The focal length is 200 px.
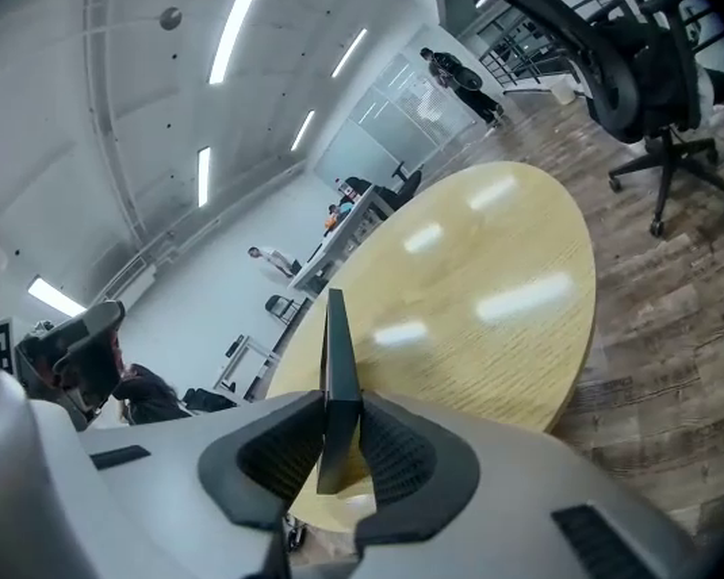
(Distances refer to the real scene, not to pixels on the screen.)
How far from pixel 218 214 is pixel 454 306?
197.69 inches

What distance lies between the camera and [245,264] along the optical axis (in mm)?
4299

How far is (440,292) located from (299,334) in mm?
421

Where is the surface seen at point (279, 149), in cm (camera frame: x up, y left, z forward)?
(443.3, 251.8, 536.8)

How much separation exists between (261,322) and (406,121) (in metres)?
6.109

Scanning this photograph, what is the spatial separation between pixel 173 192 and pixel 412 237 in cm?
484.2

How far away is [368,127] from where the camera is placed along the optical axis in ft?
15.600

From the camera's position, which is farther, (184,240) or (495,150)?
(184,240)

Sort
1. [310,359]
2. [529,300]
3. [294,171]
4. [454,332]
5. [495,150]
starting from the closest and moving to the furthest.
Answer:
[529,300]
[454,332]
[310,359]
[495,150]
[294,171]

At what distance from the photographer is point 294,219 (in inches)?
215.27

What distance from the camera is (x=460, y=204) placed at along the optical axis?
0.918 feet

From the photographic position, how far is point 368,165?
5.577 meters

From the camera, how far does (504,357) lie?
4.30 inches

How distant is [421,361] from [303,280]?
1256mm

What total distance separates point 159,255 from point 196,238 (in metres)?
0.876

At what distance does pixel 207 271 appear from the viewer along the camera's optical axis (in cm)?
373.4

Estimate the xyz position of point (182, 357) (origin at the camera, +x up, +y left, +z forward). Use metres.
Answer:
(-1.335, 3.423, 2.971)

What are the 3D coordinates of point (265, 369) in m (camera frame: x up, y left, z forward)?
(-1.607, 1.879, 3.625)

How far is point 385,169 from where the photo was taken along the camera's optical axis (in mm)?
5539

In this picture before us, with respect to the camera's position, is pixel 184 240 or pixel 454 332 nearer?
pixel 454 332

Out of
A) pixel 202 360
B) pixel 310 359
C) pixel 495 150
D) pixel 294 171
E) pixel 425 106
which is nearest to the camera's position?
pixel 310 359

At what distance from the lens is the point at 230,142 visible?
3394 mm

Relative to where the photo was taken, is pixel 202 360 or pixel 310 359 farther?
pixel 202 360
